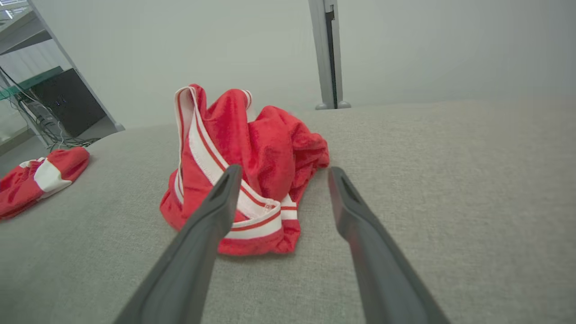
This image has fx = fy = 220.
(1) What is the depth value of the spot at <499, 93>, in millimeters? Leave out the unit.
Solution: 549
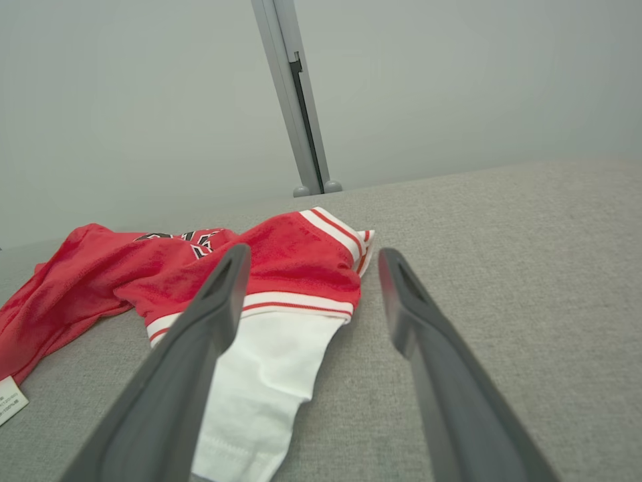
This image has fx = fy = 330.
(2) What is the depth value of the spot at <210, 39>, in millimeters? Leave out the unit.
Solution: 574
